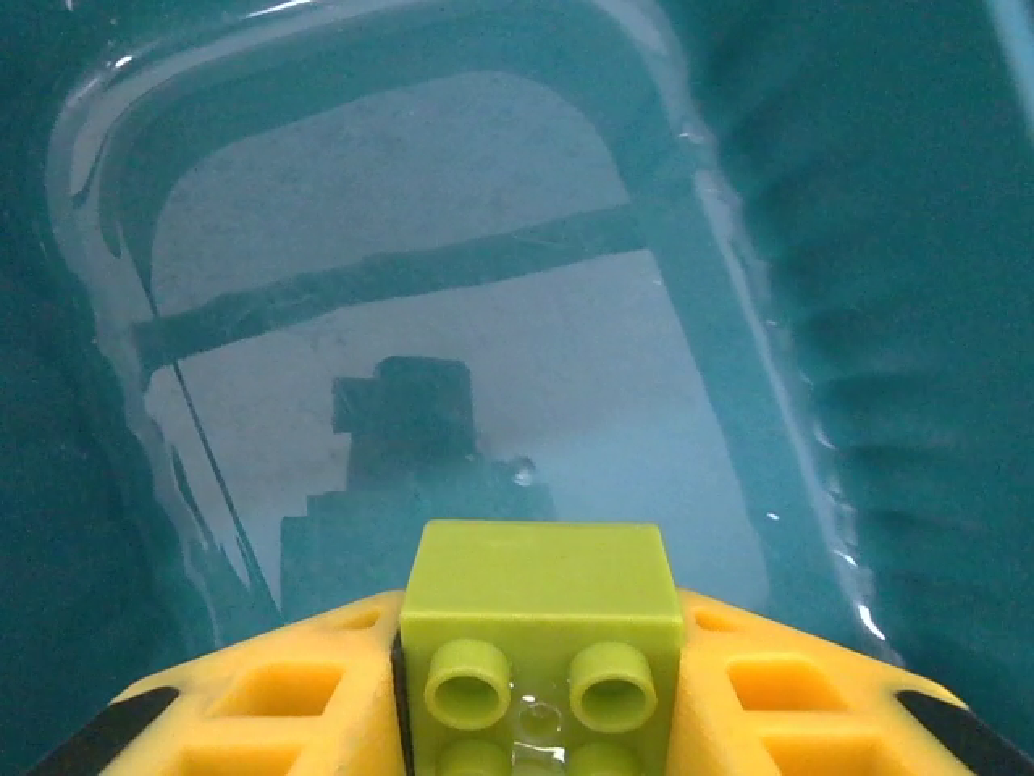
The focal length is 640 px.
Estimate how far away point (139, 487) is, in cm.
11.9
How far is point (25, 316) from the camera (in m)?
0.107
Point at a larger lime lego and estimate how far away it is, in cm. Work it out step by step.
Pixel: (543, 629)
Edge pixels: (403, 648), (680, 648)
Span in pixels = 680 - 403 = 277 px
Actual span ≈ 3.1 cm
Depth = focal length × actual span / span in pixels = 640 × 3.1 / 277 = 7.2 cm
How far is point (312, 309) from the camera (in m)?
0.128
